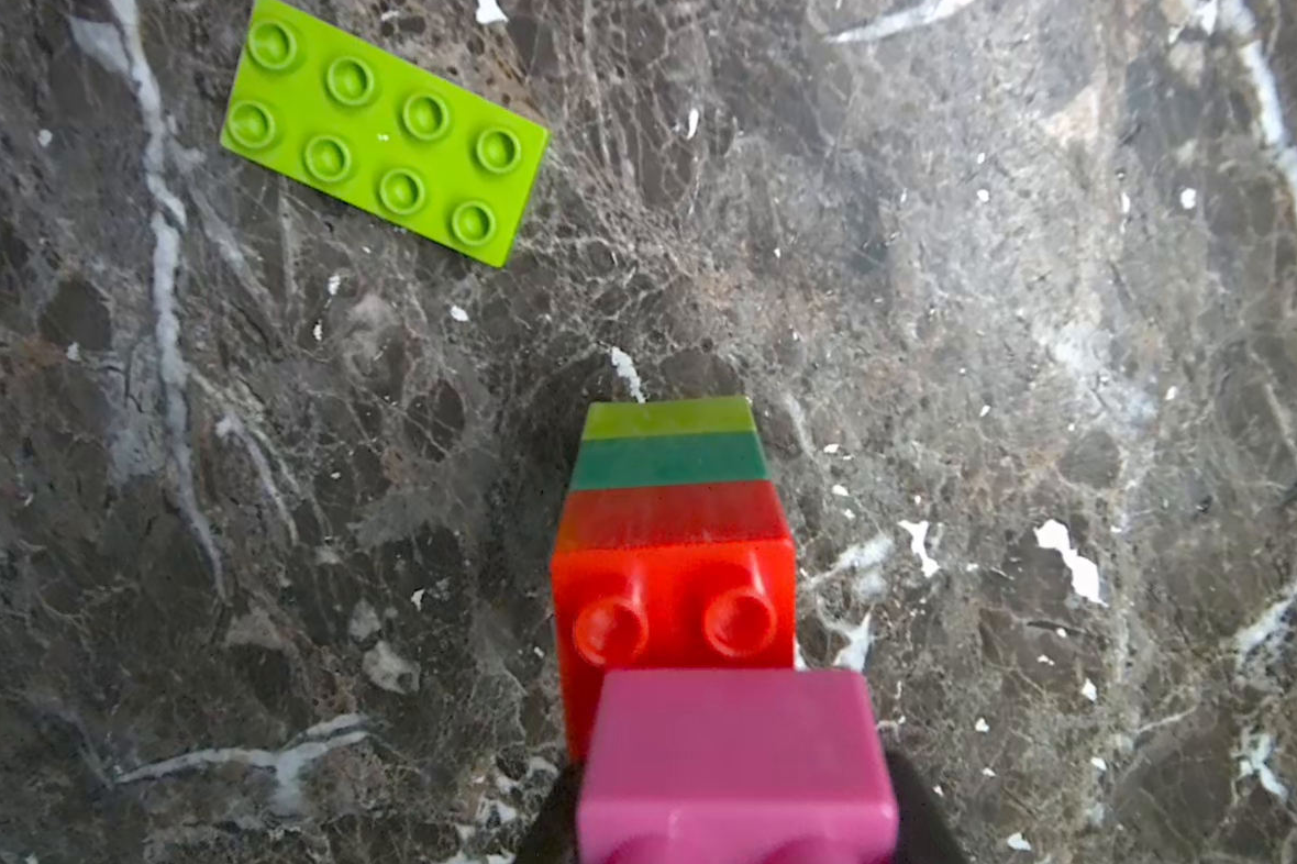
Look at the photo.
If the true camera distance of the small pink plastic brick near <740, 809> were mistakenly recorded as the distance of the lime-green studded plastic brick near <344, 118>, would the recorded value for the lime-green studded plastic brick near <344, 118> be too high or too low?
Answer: Too low.
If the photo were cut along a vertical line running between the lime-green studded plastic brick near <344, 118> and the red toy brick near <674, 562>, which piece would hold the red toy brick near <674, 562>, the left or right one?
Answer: Right.
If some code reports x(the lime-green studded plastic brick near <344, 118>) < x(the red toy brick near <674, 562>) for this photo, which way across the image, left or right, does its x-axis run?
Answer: Right.
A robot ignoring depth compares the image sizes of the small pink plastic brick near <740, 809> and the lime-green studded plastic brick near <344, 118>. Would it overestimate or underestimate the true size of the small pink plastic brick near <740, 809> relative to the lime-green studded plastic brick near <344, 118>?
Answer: Overestimate.
